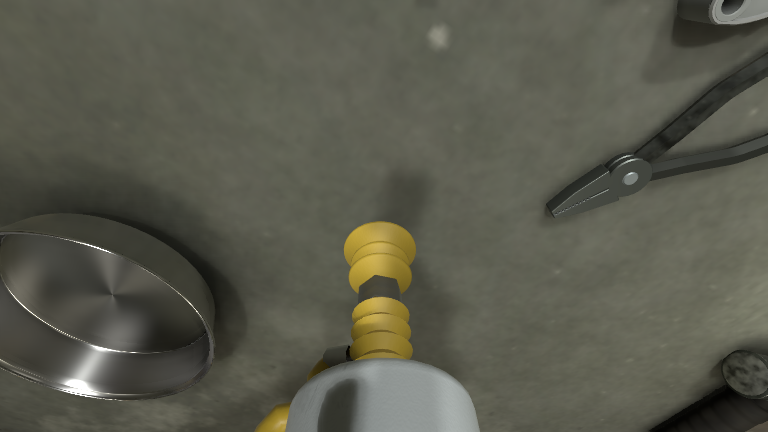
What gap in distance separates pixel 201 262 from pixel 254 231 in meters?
0.047

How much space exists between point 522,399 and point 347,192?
0.277 m

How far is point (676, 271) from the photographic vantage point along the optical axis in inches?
9.78

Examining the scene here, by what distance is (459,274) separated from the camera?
0.809 feet

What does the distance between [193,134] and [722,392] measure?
1.581ft

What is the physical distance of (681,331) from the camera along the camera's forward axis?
28.6 cm

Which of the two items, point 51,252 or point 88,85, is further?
point 51,252

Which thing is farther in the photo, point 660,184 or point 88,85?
point 660,184

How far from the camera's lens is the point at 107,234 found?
0.189m

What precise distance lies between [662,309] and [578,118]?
0.606 feet

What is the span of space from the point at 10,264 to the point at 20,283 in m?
0.016

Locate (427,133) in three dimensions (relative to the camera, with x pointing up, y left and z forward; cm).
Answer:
(4.3, -2.3, 18.8)

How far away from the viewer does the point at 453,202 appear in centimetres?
21.3

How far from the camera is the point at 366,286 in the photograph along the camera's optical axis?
10.5 cm

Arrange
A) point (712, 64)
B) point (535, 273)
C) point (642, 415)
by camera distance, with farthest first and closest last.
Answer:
point (642, 415) > point (535, 273) > point (712, 64)

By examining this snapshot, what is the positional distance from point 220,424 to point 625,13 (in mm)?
449

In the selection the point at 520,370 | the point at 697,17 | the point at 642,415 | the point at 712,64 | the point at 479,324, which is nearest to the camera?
the point at 697,17

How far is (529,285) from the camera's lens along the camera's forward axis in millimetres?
254

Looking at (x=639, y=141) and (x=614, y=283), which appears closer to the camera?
(x=639, y=141)

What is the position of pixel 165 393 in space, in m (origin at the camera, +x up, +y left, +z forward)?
(-0.124, 0.153, 0.251)

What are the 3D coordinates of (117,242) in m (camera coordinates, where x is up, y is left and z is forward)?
(-0.014, 0.139, 0.187)

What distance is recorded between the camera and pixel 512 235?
0.747 feet

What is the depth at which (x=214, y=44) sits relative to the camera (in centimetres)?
16.2
